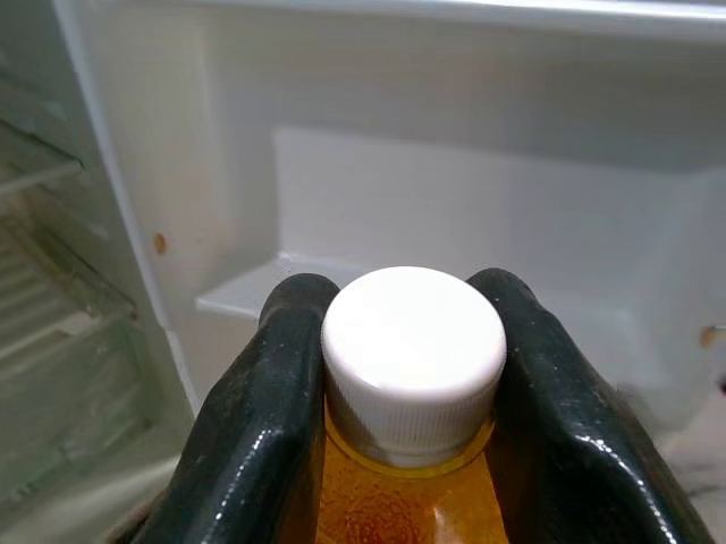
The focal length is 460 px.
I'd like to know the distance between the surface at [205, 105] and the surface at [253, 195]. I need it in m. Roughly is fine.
About 0.07 metres
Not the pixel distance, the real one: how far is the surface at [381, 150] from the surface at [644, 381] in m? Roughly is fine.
About 0.21 metres
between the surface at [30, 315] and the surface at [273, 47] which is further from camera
The surface at [30, 315]
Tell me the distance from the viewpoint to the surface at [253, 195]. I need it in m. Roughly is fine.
About 0.32 metres
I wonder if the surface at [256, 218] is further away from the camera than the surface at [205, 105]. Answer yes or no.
Yes
